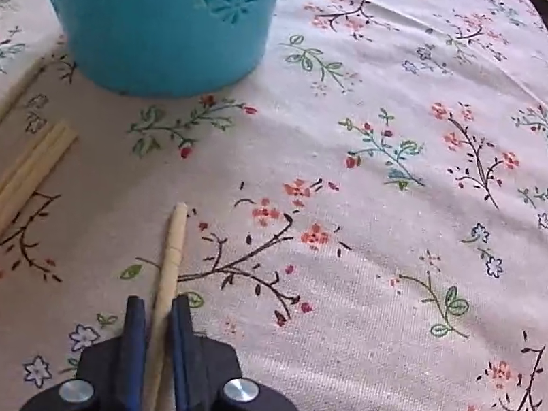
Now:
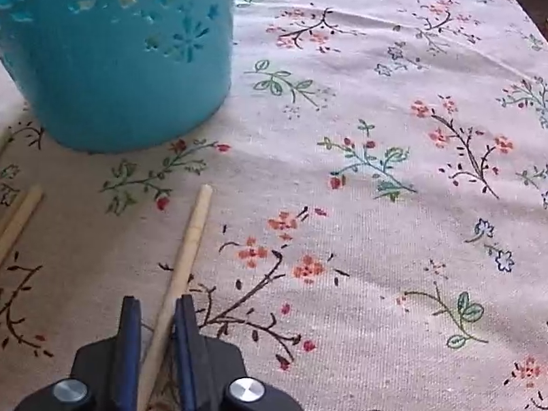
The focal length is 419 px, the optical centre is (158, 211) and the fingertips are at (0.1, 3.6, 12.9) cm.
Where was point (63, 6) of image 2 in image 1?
out of view
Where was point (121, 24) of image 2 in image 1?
out of view
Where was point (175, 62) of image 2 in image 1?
[220, 22]
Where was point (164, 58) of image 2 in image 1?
[211, 16]
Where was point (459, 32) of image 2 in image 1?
[487, 47]
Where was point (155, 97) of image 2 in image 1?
[195, 51]
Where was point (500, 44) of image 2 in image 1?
[524, 67]
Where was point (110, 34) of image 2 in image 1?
out of view
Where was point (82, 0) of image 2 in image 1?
out of view
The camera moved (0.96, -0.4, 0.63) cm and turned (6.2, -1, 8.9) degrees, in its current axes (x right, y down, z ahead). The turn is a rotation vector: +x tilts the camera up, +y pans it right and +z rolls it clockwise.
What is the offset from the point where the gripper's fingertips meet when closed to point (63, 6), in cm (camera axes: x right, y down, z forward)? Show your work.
Match in image 1: out of view, so can't triangulate
Estimated depth: about 11.7 cm
Right of the camera: about -3.0 cm
Down from the camera: about -6.4 cm
From the fingertips = (right, down, depth) - fingertips = (-3.0, -6.4, 11.7) - (0.1, 3.6, 12.9) = (-3.1, -10.0, -1.2) cm
Is that point where the fingertips would close? no
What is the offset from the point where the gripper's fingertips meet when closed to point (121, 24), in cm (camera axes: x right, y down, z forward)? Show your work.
Match in image 1: out of view, so can't triangulate
Estimated depth: about 12.6 cm
Right of the camera: about -1.2 cm
Down from the camera: about -6.1 cm
From the fingertips = (right, down, depth) - fingertips = (-1.2, -6.1, 12.6) - (0.1, 3.6, 12.9) = (-1.3, -9.7, -0.3) cm
Is that point where the fingertips would close? no
